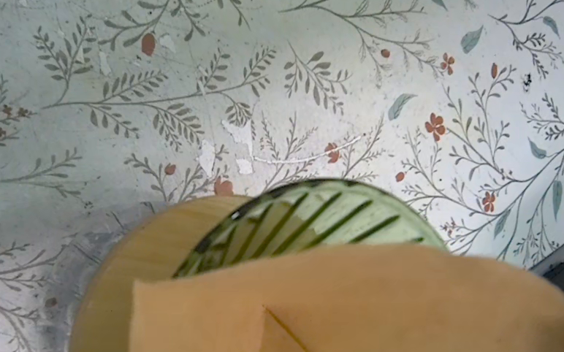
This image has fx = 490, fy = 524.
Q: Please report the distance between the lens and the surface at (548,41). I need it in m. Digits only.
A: 0.47
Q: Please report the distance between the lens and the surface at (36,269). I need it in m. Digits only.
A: 0.22
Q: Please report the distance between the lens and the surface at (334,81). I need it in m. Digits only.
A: 0.33
